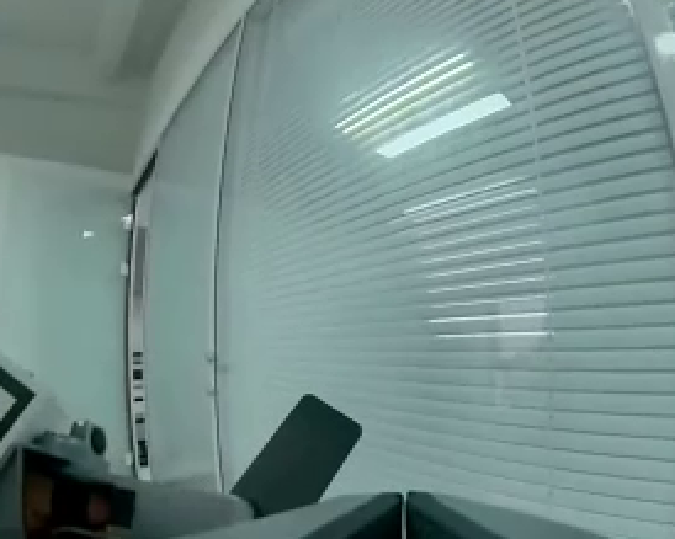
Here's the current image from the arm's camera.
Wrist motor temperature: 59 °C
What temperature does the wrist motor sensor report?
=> The wrist motor sensor reports 59 °C.
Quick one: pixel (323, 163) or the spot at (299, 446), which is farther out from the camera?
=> pixel (323, 163)
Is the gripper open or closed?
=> The gripper is closed, or very nearly so, with only a thin gap between its fingers.
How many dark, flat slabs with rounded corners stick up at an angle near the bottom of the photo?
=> Just one.
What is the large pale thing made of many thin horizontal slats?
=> It is a set of window blinds.
